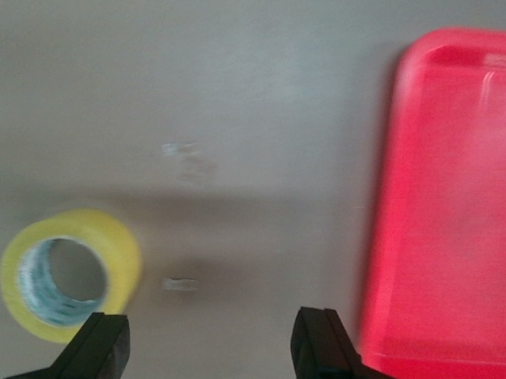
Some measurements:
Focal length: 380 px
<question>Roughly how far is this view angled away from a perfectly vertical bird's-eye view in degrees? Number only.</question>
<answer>8</answer>
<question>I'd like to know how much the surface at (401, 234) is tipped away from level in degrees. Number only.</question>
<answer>1</answer>
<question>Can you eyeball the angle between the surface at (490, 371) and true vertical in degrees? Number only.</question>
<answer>28</answer>
